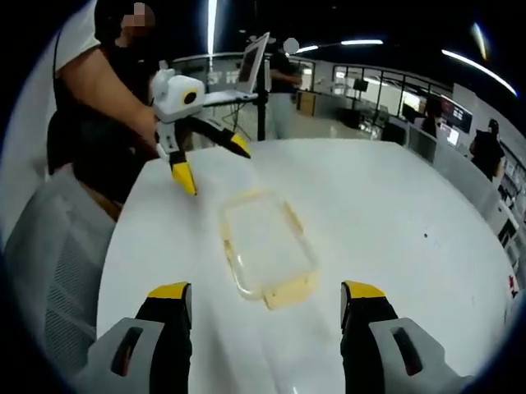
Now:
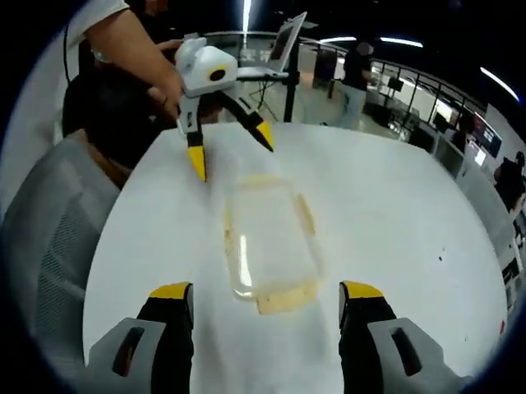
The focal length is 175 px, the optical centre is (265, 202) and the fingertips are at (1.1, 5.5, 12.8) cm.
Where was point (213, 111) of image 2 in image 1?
[186, 135]
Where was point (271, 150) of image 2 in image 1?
[249, 157]
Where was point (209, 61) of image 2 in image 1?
[181, 87]
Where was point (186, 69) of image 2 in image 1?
[161, 96]
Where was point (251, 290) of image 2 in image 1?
[256, 289]
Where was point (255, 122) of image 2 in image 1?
[228, 136]
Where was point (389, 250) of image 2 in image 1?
[375, 239]
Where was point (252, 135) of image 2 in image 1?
[228, 149]
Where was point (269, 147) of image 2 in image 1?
[246, 154]
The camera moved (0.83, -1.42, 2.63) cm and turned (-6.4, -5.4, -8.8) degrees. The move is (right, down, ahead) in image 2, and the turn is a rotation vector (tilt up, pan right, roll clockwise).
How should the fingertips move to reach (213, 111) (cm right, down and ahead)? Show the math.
Same point in image 1: (186, 135)
Lens distortion: too large to triangulate
Depth: about 25.2 cm
Right of the camera: about -8.7 cm
Down from the camera: about -15.2 cm
From the fingertips = (right, down, depth) - fingertips = (-8.7, -15.2, 25.2) - (1.1, 5.5, 12.8) = (-9.8, -20.7, 12.4) cm
Would the fingertips close on that exact spot? no
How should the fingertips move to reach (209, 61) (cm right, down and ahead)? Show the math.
Same point in image 1: (181, 87)
Lens distortion: too large to triangulate
Depth: about 15.4 cm
Right of the camera: about -6.8 cm
Down from the camera: about -17.3 cm
From the fingertips = (right, down, depth) - fingertips = (-6.8, -17.3, 15.4) - (1.1, 5.5, 12.8) = (-7.9, -22.8, 2.6) cm
Would the fingertips close on that exact spot? no
